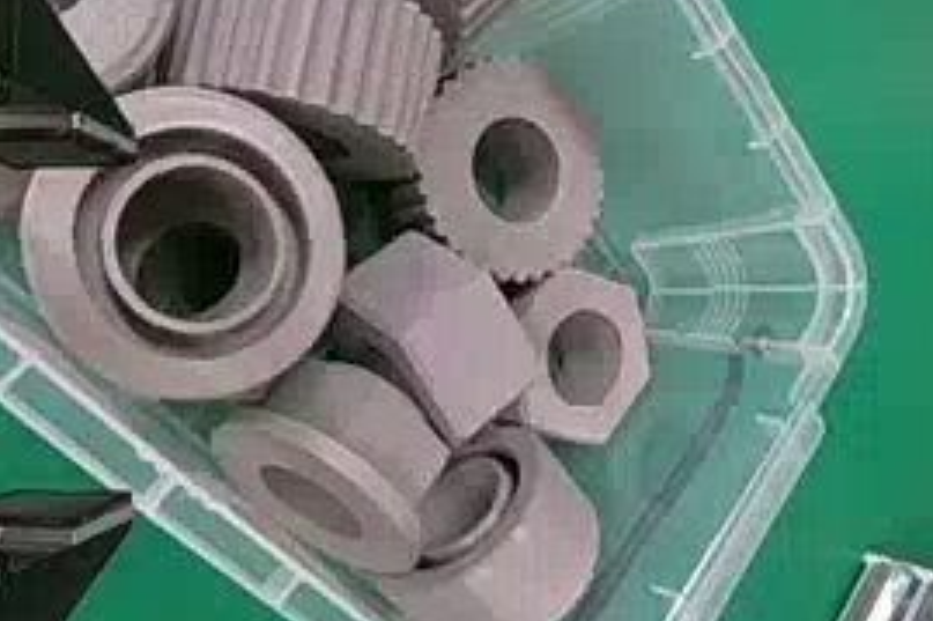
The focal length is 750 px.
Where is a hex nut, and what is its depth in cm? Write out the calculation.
Position in the image: (580, 317)
Endpoints: (579, 442), (584, 272)
Size in the image = √((584 - 579)² + (442 - 272)²) = 170 px
Real size ≈ 8.6 cm
Depth = focal length × real size / size in the image = 750 × 8.6 / 170 = 37.9 cm
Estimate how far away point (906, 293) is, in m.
0.614
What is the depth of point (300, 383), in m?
0.303
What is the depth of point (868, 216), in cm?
58.6
